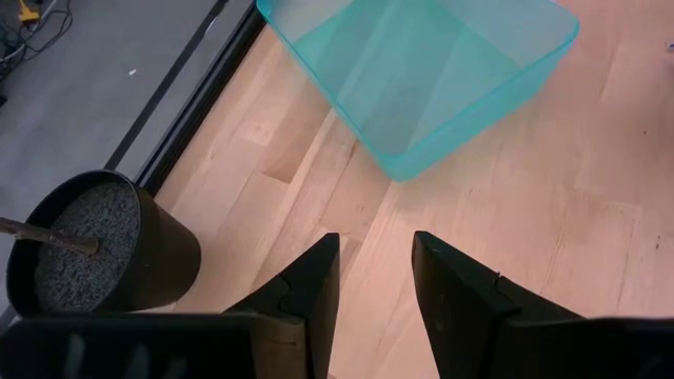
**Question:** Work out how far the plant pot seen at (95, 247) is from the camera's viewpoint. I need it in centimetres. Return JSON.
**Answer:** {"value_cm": 26.6}

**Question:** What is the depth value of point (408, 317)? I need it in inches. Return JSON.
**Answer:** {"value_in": 10.7}

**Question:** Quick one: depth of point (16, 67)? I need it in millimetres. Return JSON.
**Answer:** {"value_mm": 2243}

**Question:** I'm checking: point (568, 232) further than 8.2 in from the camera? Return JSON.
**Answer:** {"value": true}

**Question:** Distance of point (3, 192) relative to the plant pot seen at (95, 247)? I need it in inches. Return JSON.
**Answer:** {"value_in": 88.3}

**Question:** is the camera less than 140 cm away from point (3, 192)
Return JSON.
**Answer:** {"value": false}

